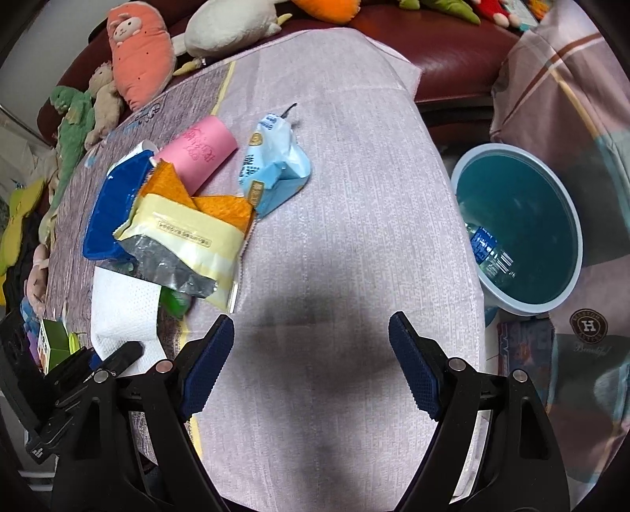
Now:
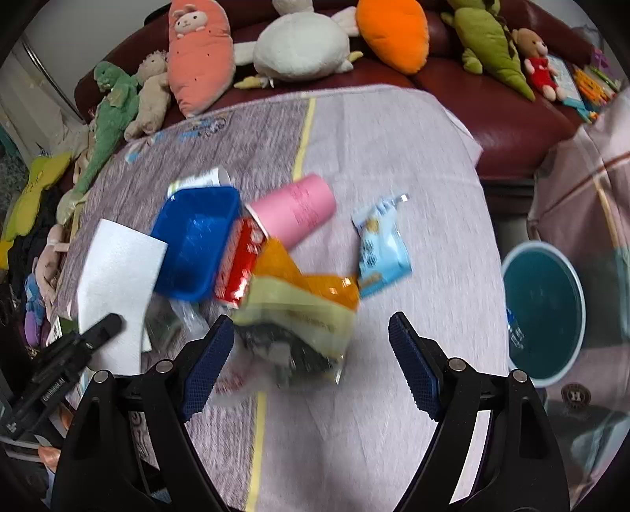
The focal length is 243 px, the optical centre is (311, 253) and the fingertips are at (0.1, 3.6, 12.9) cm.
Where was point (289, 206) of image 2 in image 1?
[183, 145]
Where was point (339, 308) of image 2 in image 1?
[221, 223]
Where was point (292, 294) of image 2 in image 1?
[164, 207]
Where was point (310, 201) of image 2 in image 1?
[203, 136]
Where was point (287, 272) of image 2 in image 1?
[170, 191]
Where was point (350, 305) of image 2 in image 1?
[239, 222]
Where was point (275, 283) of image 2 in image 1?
[153, 198]
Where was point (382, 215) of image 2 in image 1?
[269, 128]
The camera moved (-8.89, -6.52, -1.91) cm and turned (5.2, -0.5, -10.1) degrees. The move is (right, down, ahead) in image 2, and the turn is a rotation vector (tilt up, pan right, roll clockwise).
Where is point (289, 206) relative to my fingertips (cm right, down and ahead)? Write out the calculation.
Match in image 1: (183, 145)
Lens distortion: too large to triangulate
Depth ~ 23.9 cm
Right of the camera = (x - centre x) * depth / focal length = (289 - 311) * 23.9 / 243 = -2.2 cm
Down from the camera = (y - centre y) * depth / focal length = (206 - 253) * 23.9 / 243 = -4.6 cm
Offset = (right, down, depth) - fingertips = (-2.2, -4.6, 23.9) - (0.1, 3.6, 12.9) = (-2.3, -8.2, 11.0) cm
Would the fingertips close on that exact spot? no
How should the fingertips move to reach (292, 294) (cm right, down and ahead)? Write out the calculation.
Match in image 1: (164, 207)
Lens distortion: too large to triangulate
Depth ~ 18.2 cm
Right of the camera = (x - centre x) * depth / focal length = (292 - 311) * 18.2 / 243 = -1.4 cm
Down from the camera = (y - centre y) * depth / focal length = (294 - 253) * 18.2 / 243 = 3.1 cm
Offset = (right, down, depth) - fingertips = (-1.4, 3.1, 18.2) - (0.1, 3.6, 12.9) = (-1.5, -0.5, 5.3) cm
Would the fingertips close on that exact spot? no
